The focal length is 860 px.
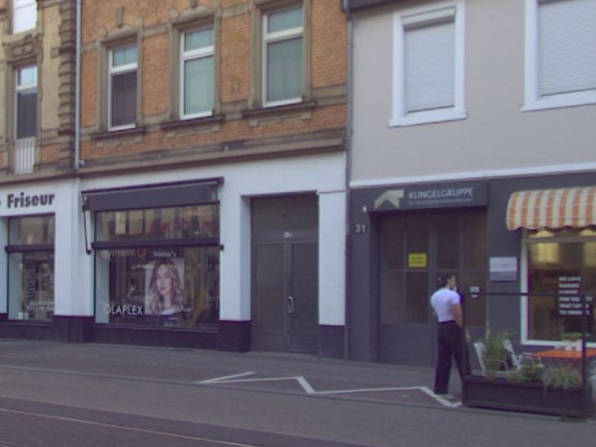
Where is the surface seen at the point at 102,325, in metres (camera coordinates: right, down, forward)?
(-4.81, 2.45, 20.87)

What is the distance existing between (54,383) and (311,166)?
24.5 feet

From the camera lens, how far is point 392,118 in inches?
689

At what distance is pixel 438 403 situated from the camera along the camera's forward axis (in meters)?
12.2

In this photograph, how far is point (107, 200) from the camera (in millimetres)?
20778

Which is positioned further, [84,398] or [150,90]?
[150,90]

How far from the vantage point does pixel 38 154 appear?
72.4 ft

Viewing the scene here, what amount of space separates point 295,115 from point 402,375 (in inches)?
235

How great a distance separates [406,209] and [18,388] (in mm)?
8624

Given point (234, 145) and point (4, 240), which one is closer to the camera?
point (234, 145)

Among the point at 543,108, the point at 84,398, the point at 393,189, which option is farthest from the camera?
the point at 393,189

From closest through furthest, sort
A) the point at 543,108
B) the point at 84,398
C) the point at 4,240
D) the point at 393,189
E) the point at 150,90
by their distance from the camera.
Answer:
the point at 84,398 → the point at 543,108 → the point at 393,189 → the point at 150,90 → the point at 4,240

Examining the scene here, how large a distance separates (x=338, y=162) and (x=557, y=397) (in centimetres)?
762

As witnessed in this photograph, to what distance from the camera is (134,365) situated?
16526 millimetres

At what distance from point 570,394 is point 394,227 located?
774cm

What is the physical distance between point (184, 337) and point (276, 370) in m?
4.10

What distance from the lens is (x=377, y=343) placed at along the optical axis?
17689 mm

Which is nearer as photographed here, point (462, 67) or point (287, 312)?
point (462, 67)

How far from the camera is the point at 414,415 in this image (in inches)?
430

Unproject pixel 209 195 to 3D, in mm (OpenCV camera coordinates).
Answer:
(-1976, -605, 19180)

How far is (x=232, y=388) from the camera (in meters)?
13.5

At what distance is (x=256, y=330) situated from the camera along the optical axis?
19.1 meters

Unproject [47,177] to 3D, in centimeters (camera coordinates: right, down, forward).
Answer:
(-648, -120, 2178)
